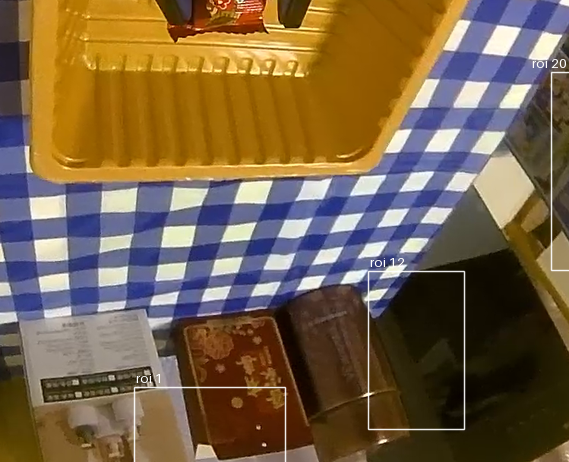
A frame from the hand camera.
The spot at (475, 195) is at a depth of 1095 mm.
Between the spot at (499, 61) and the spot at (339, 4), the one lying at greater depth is the spot at (499, 61).
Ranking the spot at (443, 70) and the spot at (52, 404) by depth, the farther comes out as the spot at (52, 404).
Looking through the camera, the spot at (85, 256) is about 462 mm away.
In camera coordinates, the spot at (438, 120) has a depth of 461 mm.
